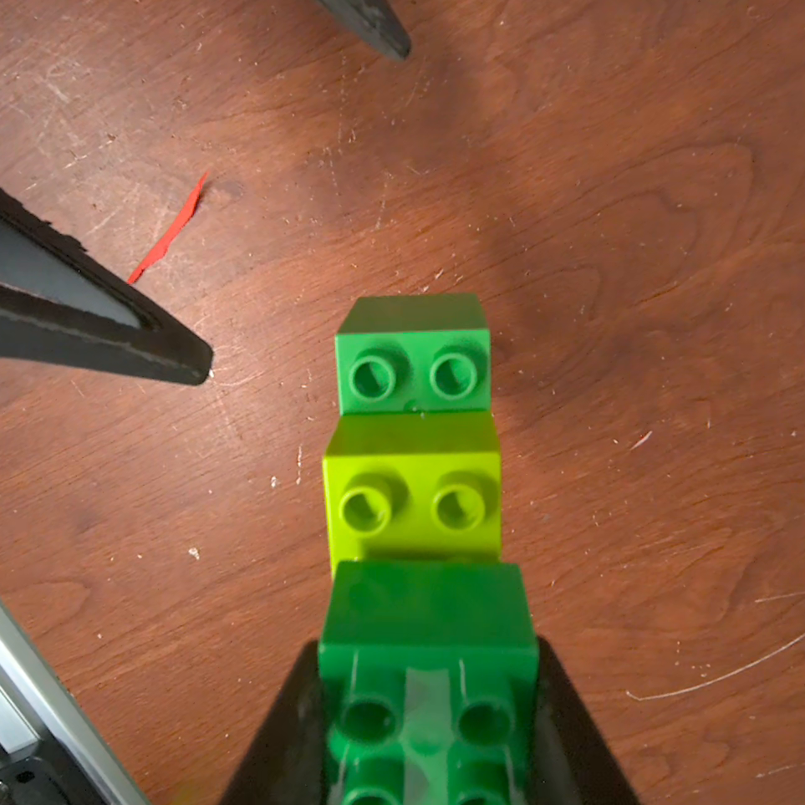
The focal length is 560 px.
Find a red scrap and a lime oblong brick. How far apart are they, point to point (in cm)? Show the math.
Red scrap: at (191, 204), depth ≈ 23.4 cm
Lime oblong brick: at (409, 469), depth ≈ 9.8 cm
Difference in the image plane ≈ 12.2 cm
Depth difference = 23.4 - 9.8 = 13.6 cm
Straight-line distance = √(difference in the image plane² + depth difference²) = √(12.2² + 13.6²) = 18.3 cm
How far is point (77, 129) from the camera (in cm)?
22.7
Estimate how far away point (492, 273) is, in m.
0.244
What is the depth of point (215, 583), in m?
0.289
